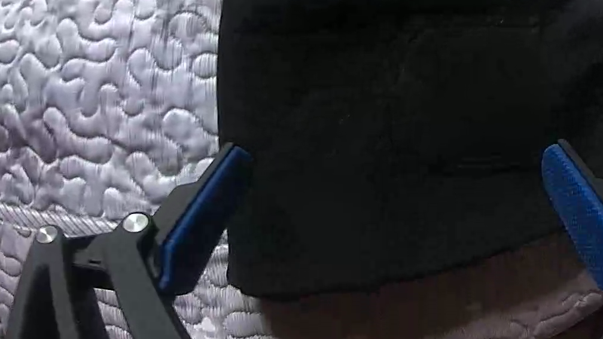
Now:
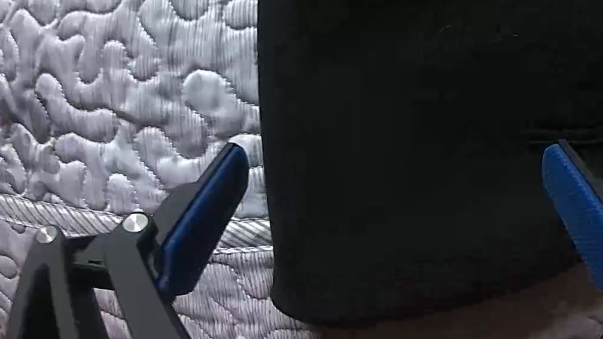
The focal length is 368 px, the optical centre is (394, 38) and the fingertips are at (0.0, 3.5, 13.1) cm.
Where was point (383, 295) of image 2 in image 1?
[330, 274]
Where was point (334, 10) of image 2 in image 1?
[280, 68]
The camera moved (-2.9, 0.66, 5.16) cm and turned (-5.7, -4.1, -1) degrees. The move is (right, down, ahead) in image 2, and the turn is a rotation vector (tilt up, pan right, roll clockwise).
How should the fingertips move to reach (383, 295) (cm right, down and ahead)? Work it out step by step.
In image 1: (330, 274)
Lens distortion: too large to triangulate
Estimated depth ≈ 11.6 cm
Right of the camera ≈ -0.4 cm
Down from the camera ≈ 9.9 cm
Offset = (right, down, depth) − fingertips = (-0.4, 9.9, 11.6) − (0.0, 3.5, 13.1) = (-0.4, 6.4, -1.5) cm
Between the fingers? no
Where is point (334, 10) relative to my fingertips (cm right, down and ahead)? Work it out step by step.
In image 1: (280, 68)
Lens distortion: too large to triangulate
Estimated depth ≈ 14.8 cm
Right of the camera = (x − centre x) × depth / focal length = (334 − 394) × 14.8 / 368 = -2.4 cm
Down from the camera = (y − centre y) × depth / focal length = (10 − 38) × 14.8 / 368 = -1.1 cm
Offset = (right, down, depth) − fingertips = (-2.4, -1.1, 14.8) − (0.0, 3.5, 13.1) = (-2.4, -4.6, 1.7) cm
Between the fingers? no
